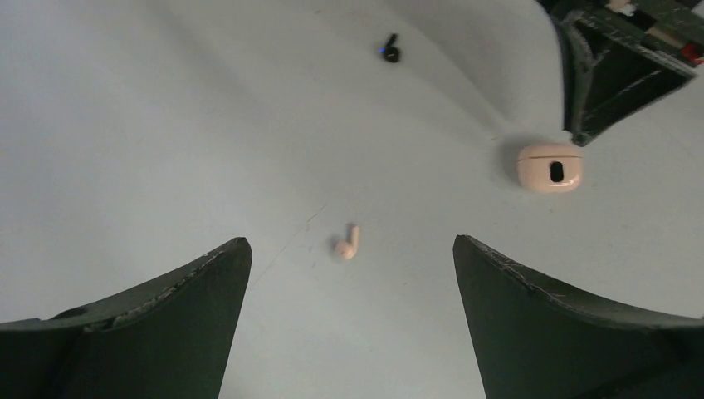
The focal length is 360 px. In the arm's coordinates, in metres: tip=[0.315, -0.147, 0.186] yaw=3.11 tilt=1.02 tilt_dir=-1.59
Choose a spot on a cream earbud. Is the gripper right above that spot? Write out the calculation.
Cream earbud: at (345, 249)
Going straight down, the gripper lands at: (357, 249)
Gap right in the picture: about -0.011 m
Gap up in the picture: about 0.000 m
Picture right, in the arm's axes = (cos(yaw), sin(yaw)) = (cos(3.11), sin(3.11)) = (-1.000, 0.032)
Picture up, in the arm's axes = (-sin(yaw), cos(yaw)) = (-0.032, -1.000)
Move = gap right * picture right + gap up * picture up = -0.011 * (-1.000, 0.032) + 0.000 * (-0.032, -1.000) = (0.011, 0.000) m
Goal = tip + move = (0.315, -0.147) + (0.011, 0.000) = (0.326, -0.147) m
Length of the move = sqrt(0.011^2 + 0.000^2) = 0.011 m
Lined up (within 0.02 m)? 0.011 < 0.02, so yes
